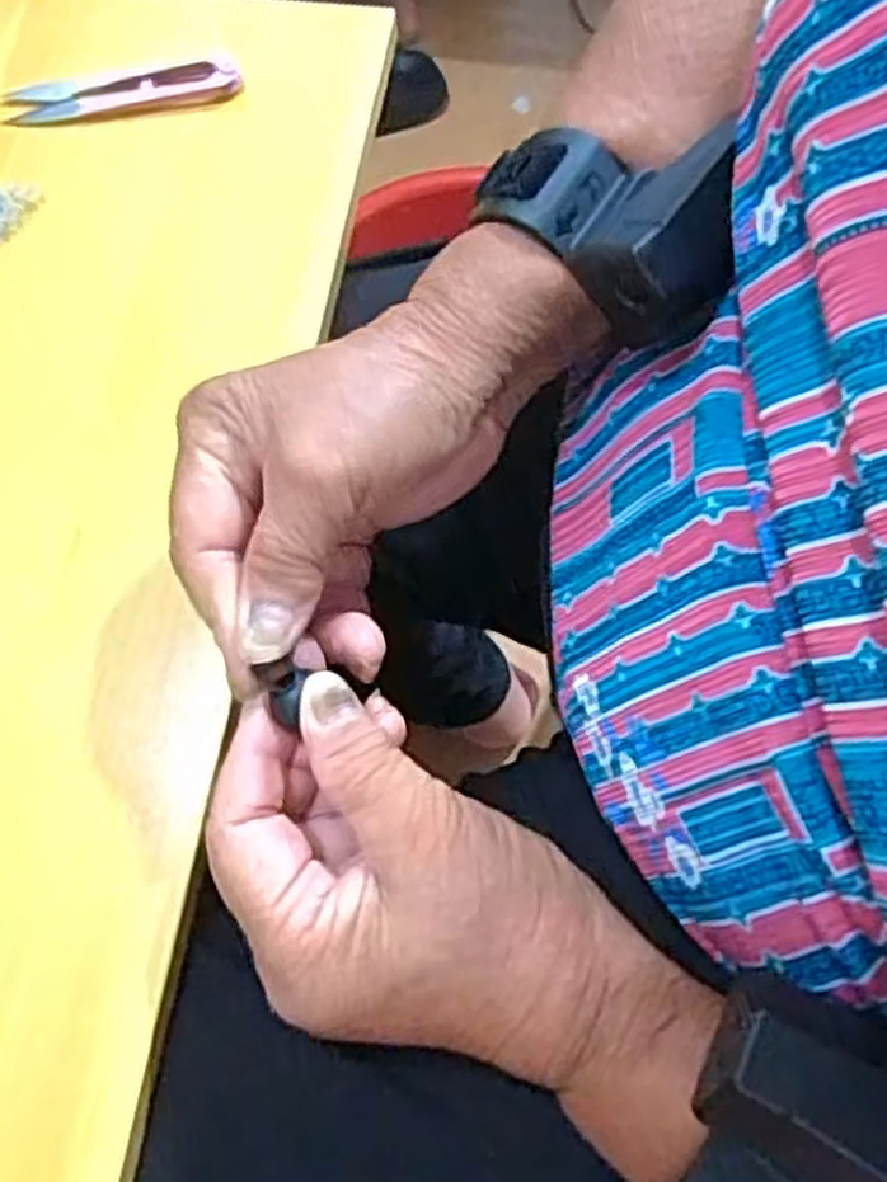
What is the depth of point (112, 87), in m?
0.429
